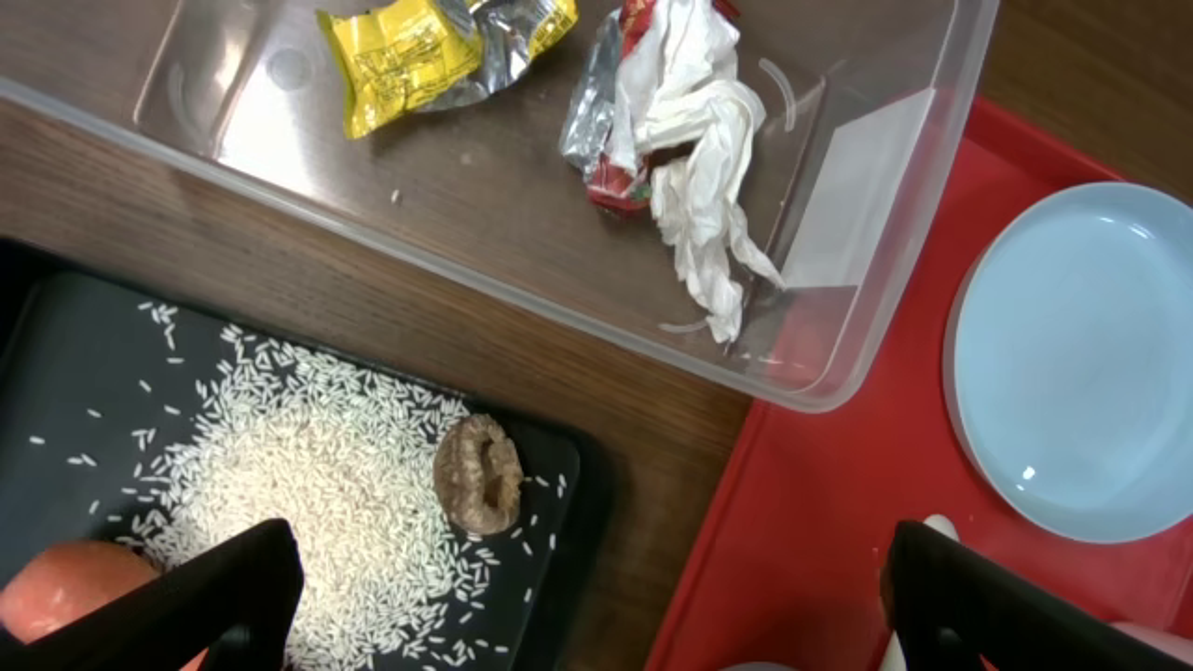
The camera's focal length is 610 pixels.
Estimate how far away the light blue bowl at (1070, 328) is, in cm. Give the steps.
Real size ≈ 18.1 cm
Edge pixels: (1069, 191), (1069, 535)
Size in pixels = 535 − 191 = 344 px
Distance = focal length × real size ÷ size in pixels = 610 × 18.1 ÷ 344 = 32.1 cm
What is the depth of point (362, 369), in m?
0.271
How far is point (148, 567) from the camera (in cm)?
25.2
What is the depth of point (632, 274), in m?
0.293
